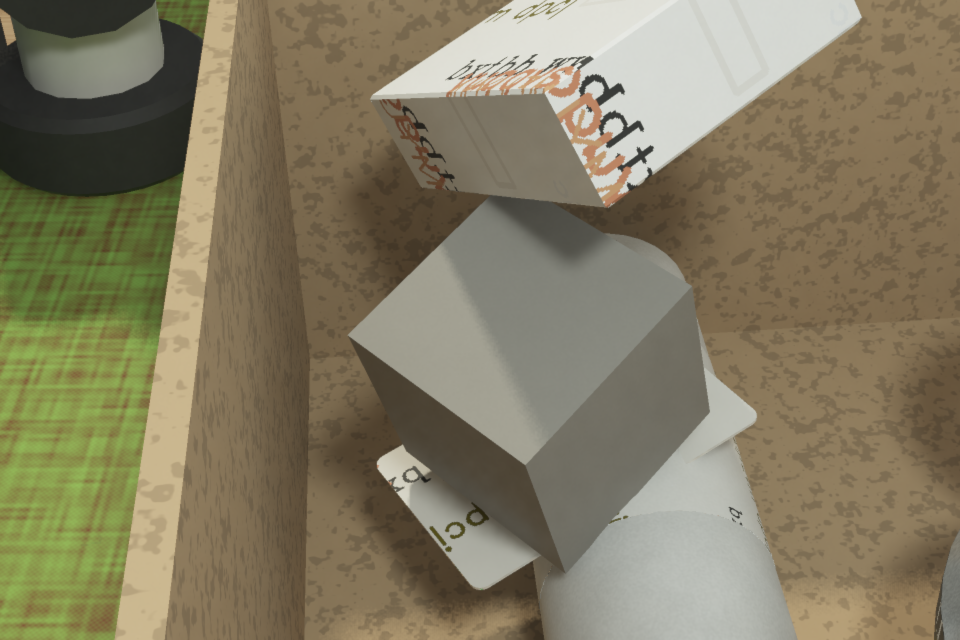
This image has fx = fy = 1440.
| the surface at (x=115, y=146) behind the block at (x=538, y=370) (depth) | 24.2 cm |
| the box at (x=593, y=90) camera range | 28.3 cm |
| distance camera to the surface at (x=435, y=271) | 33.1 cm |
| estimated depth of the surface at (x=769, y=501) | 43.0 cm |
